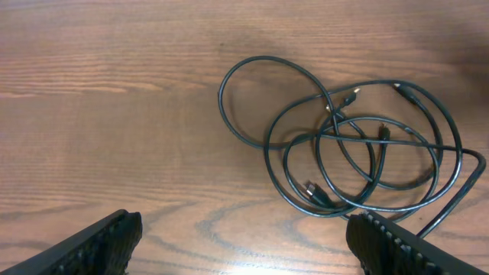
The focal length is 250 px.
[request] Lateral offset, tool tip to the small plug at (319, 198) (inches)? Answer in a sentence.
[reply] The lateral offset of the small plug at (319, 198) from the gripper fingertips is 4.0 in to the right.
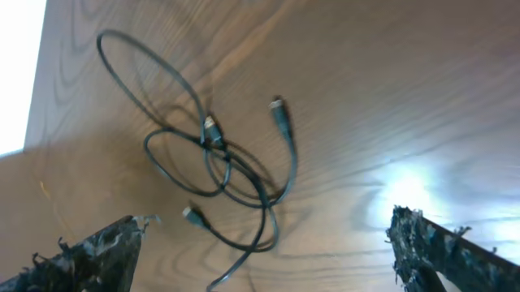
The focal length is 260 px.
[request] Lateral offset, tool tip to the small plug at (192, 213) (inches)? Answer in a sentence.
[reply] The lateral offset of the small plug at (192, 213) from the gripper fingertips is 4.3 in to the left.
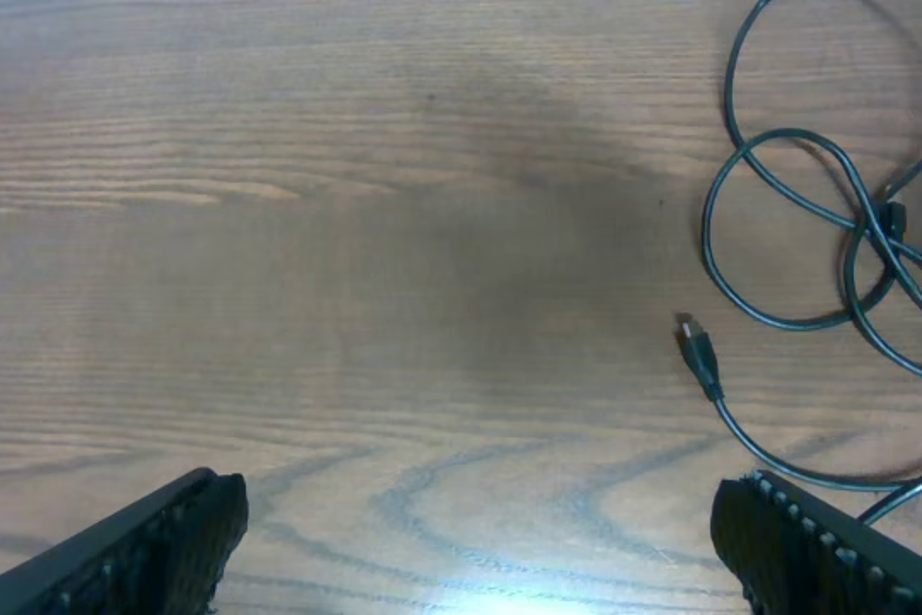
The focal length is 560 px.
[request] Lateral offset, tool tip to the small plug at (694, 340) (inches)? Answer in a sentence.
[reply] The lateral offset of the small plug at (694, 340) from the gripper fingertips is 5.3 in to the right.
